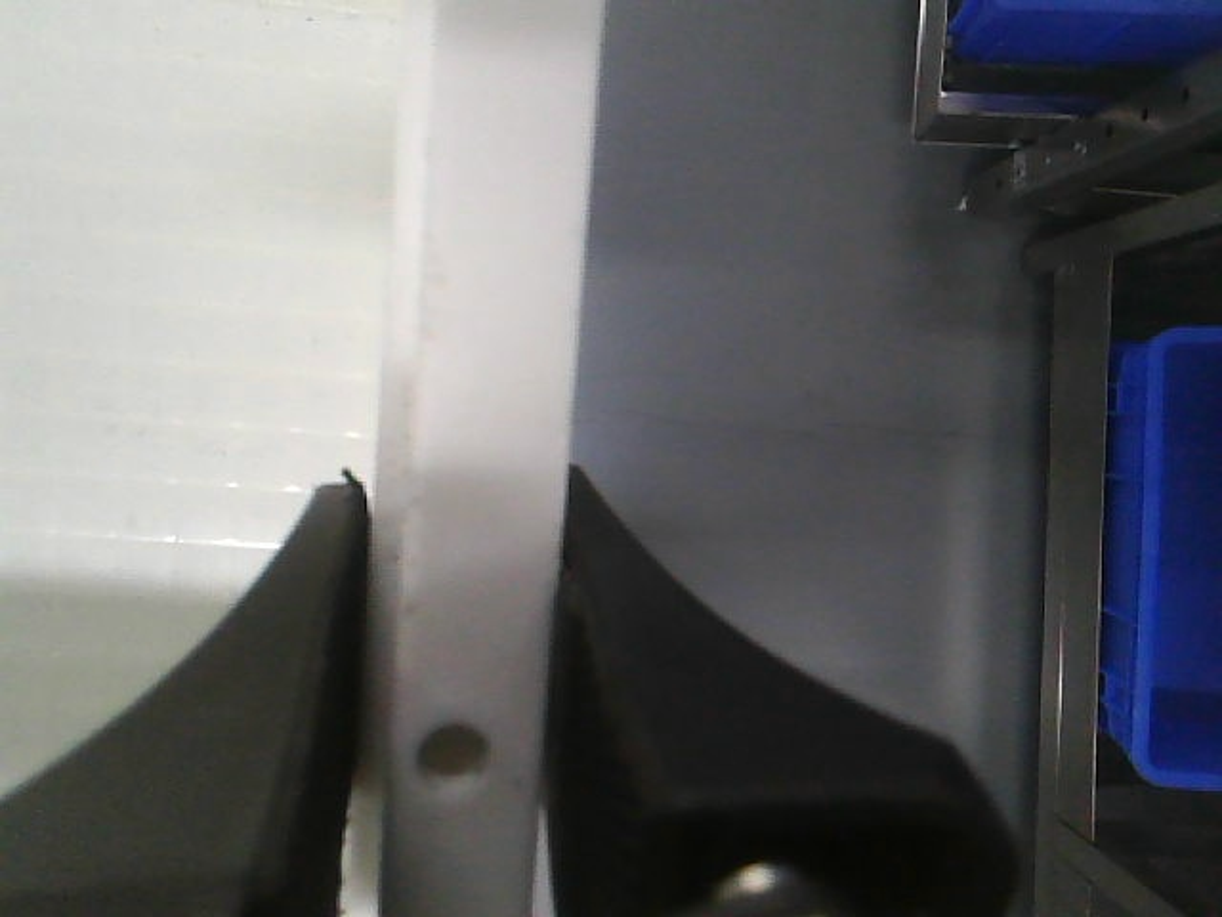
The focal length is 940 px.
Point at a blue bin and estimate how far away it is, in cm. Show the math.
Location: (1148, 702)
Opposite edges: (1160, 335), (1160, 784)
Apparent size = 784 - 335 = 449 px
Physical size ≈ 40.9 cm
Depth = focal length · physical size / apparent size = 940 · 40.9 / 449 = 85.6 cm
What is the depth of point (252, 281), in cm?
28.6
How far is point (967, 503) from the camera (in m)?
0.955
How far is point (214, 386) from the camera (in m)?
0.283
